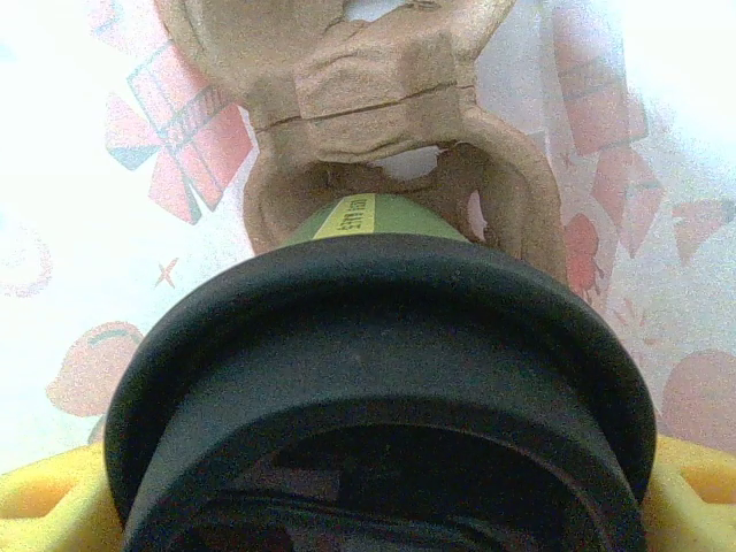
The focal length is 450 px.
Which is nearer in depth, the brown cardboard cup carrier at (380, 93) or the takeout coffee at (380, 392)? the takeout coffee
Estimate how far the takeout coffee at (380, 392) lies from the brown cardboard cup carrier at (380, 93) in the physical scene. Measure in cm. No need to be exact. 11 centimeters
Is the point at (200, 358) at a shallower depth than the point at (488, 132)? yep
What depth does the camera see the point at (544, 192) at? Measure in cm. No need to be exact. 14 centimeters
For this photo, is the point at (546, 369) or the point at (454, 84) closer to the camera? the point at (546, 369)
